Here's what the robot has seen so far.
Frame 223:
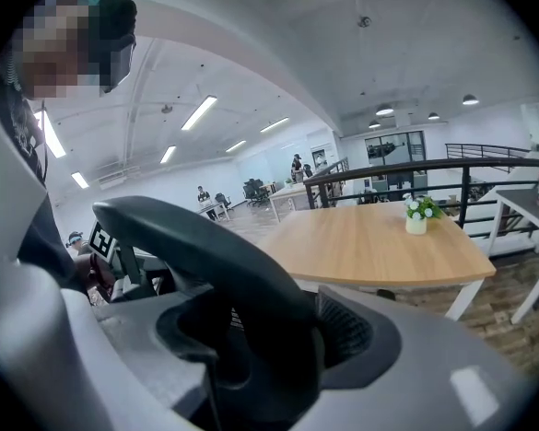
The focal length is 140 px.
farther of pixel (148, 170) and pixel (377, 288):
Pixel (148, 170)
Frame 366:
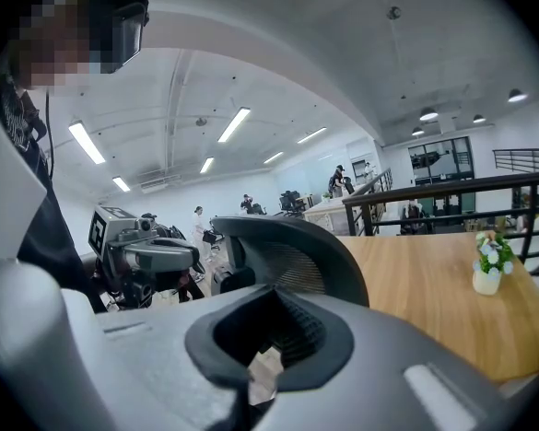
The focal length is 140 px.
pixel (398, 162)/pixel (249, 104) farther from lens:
Pixel (398, 162)
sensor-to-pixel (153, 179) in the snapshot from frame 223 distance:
13.6 ft
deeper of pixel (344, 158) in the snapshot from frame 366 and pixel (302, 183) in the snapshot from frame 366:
Pixel (302, 183) in the snapshot from frame 366
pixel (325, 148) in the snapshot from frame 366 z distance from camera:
16.5 ft
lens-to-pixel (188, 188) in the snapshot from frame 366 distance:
16.1 ft
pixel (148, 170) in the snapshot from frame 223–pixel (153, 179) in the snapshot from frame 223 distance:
1.1 ft
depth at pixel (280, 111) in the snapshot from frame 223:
15.9 ft
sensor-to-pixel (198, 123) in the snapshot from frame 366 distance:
6.7 ft
